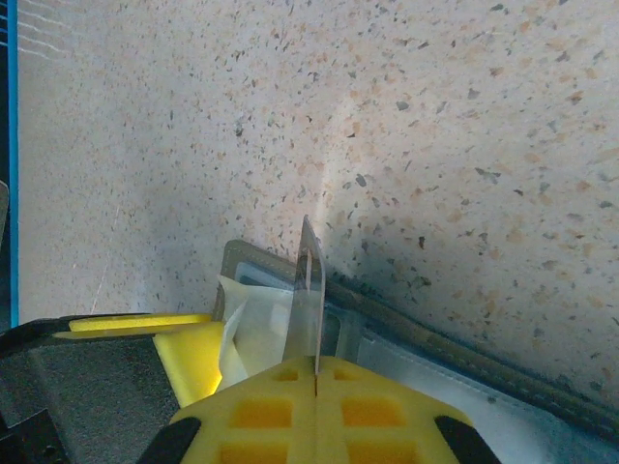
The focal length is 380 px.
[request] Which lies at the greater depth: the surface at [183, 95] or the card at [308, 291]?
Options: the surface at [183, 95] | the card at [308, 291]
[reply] the surface at [183, 95]
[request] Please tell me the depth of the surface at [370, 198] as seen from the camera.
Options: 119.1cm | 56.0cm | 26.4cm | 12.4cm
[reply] 12.4cm
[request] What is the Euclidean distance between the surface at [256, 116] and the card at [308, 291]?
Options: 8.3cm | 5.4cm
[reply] 8.3cm
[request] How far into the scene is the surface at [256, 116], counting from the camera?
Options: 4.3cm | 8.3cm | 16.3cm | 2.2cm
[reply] 16.3cm
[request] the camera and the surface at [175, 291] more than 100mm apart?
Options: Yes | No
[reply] Yes
